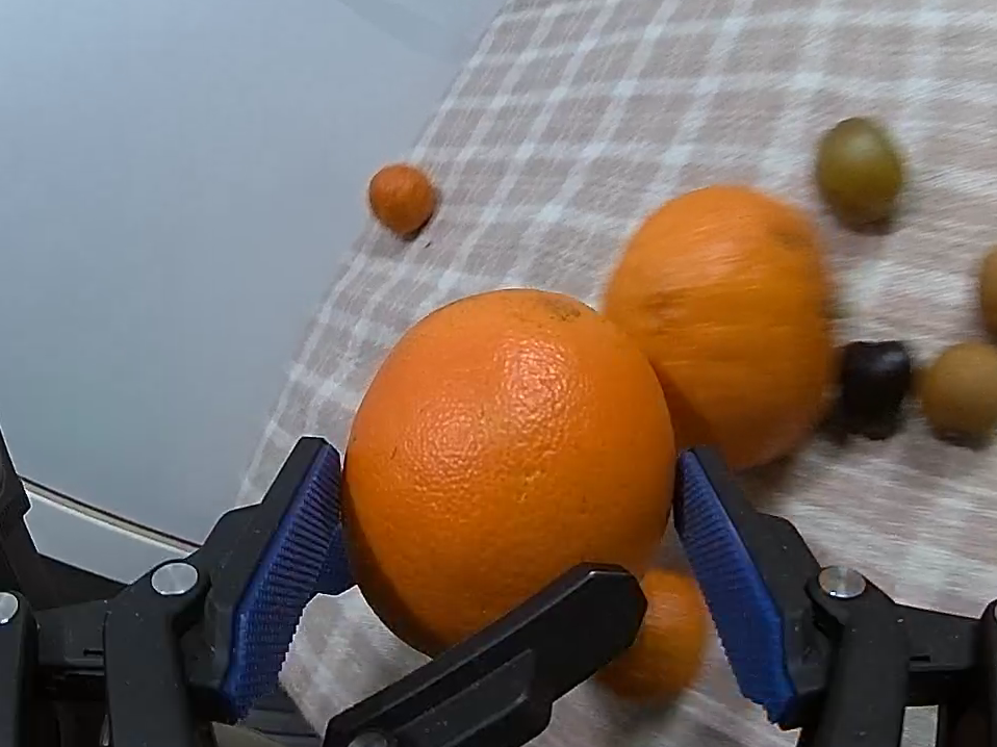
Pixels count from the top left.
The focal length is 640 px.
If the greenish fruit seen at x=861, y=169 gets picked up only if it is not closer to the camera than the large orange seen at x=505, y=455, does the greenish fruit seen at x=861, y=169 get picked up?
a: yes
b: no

a

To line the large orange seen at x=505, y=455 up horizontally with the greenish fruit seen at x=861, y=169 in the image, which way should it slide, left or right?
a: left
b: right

b

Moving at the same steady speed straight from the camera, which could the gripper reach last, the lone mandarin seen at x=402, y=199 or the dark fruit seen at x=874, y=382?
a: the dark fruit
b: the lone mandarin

b

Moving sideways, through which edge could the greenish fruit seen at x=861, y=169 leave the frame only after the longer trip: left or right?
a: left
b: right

a

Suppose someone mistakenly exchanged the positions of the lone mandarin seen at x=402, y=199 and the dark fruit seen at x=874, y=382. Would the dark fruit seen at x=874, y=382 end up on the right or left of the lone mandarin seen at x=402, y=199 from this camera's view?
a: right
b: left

b

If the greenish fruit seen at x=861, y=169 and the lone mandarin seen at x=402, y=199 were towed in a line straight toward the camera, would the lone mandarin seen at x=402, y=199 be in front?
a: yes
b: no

b

